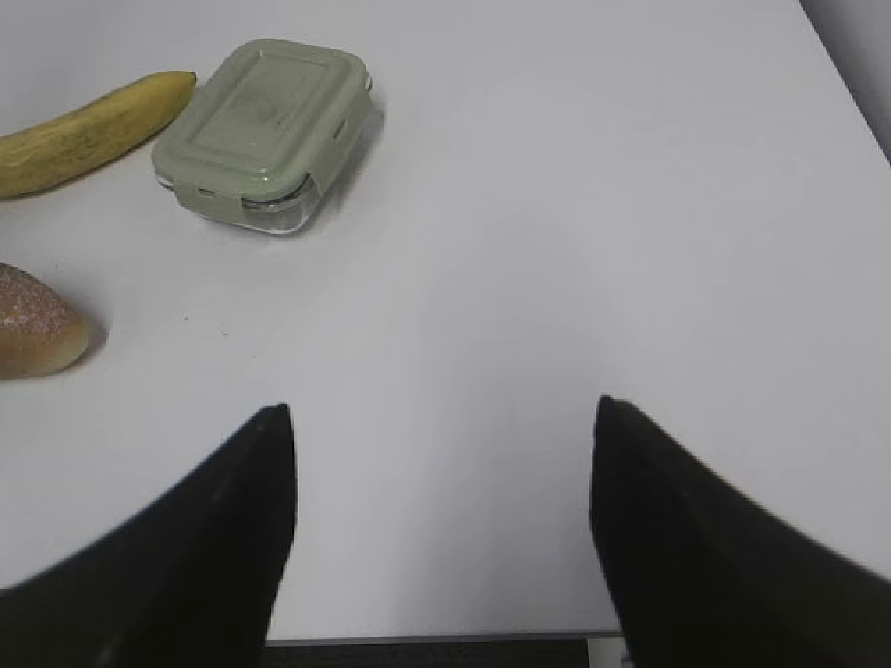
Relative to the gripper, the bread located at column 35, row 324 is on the left.
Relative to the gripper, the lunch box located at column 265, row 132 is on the left.
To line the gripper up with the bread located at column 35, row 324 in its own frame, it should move 21.0 centimetres left and 8.5 centimetres down.
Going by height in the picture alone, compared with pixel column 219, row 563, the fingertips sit higher.
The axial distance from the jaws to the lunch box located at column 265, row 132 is 32.8 centimetres.
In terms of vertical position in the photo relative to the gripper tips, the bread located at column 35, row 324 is further up.
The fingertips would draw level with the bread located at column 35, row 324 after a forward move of 23.4 centimetres.
